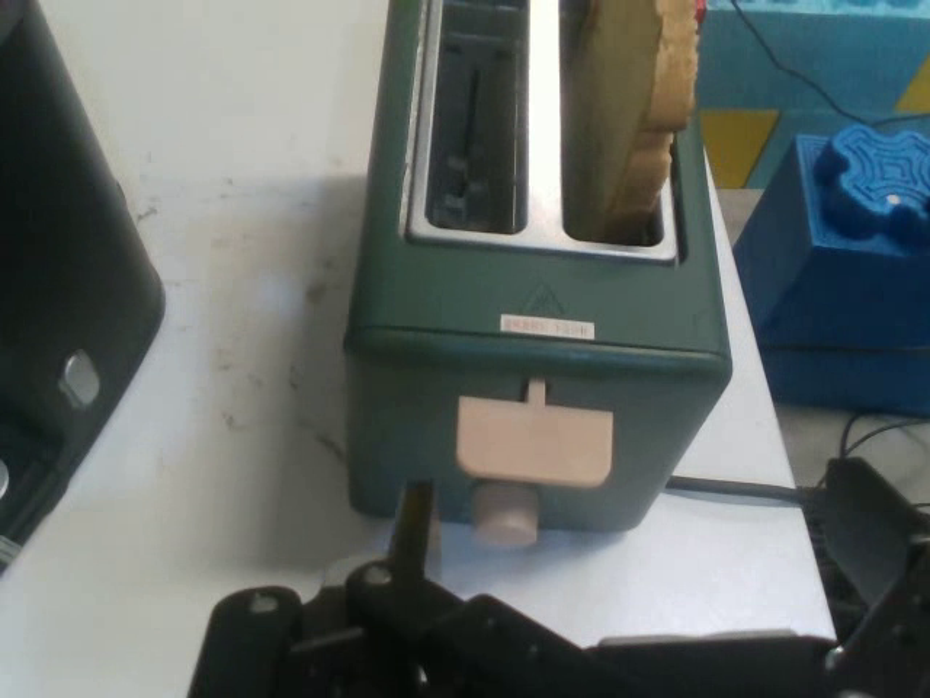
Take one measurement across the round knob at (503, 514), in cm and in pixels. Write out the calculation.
Physical size ≈ 2.4 cm
Edge pixels: (472, 514), (538, 514)
Size in pixels = 538 - 472 = 66 px
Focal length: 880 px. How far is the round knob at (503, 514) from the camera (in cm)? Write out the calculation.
Depth = focal length × physical size / size in pixels = 880 × 2.4 / 66 = 32.0 cm
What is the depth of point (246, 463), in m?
0.413
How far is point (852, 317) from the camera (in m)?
0.953
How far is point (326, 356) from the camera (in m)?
0.448
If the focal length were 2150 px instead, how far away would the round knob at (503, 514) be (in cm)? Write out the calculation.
Depth = focal length × physical size / size in pixels = 2150 × 2.4 / 66 = 78.2 cm
